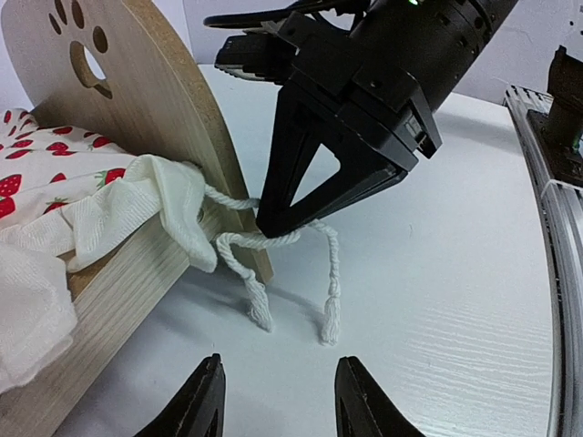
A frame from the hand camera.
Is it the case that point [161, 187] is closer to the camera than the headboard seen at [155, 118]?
Yes.
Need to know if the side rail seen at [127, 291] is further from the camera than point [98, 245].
Yes.
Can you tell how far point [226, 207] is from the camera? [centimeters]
16.3
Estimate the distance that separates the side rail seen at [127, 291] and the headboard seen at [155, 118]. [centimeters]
9.1
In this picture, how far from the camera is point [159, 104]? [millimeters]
139
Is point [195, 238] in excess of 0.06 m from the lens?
Yes.
